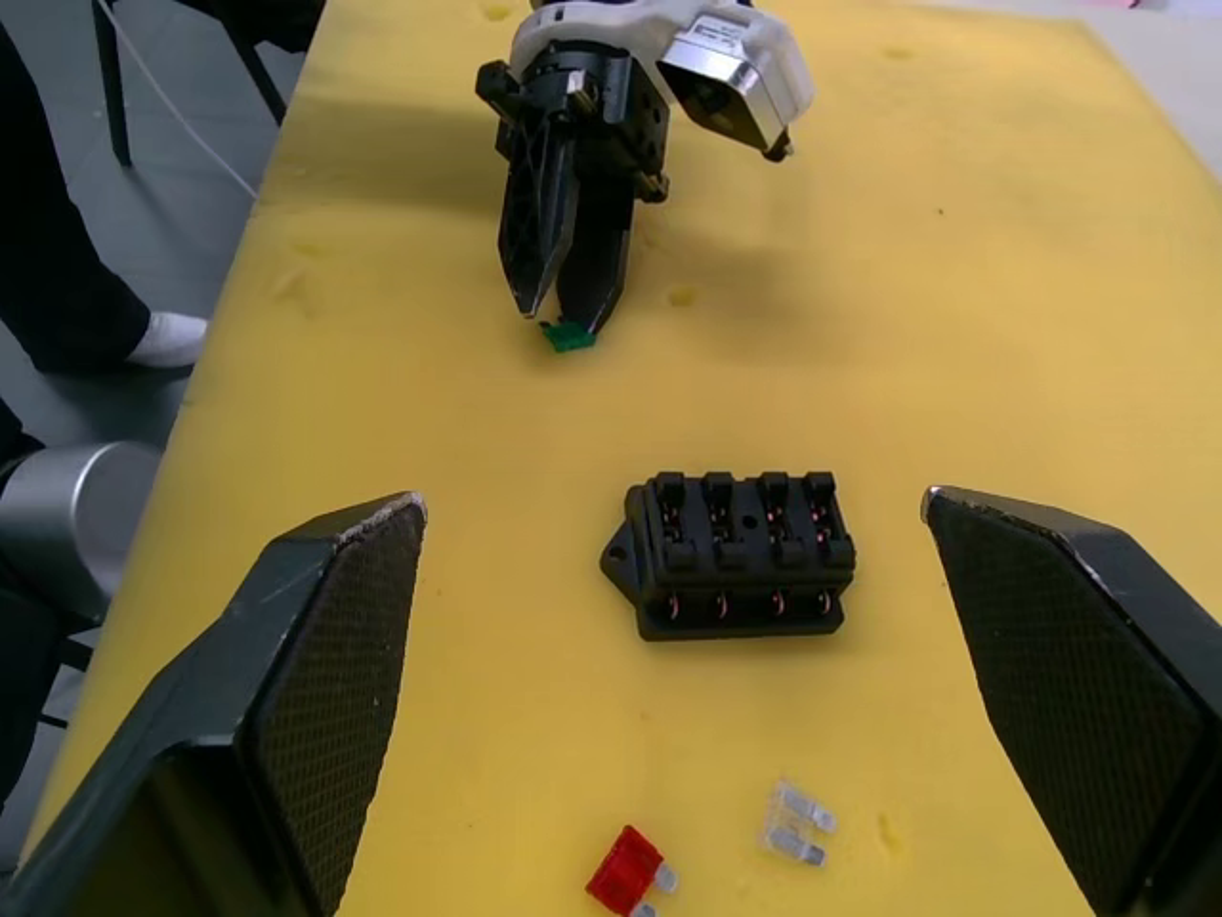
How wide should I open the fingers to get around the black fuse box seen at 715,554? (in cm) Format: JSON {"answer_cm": 4.9}
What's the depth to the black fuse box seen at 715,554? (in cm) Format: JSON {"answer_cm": 21.9}
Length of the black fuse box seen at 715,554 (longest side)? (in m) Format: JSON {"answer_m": 0.077}
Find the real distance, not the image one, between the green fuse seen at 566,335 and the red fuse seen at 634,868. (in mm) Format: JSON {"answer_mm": 184}
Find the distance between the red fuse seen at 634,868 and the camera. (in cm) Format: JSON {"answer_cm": 18.8}
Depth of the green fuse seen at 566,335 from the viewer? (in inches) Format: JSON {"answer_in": 11.4}
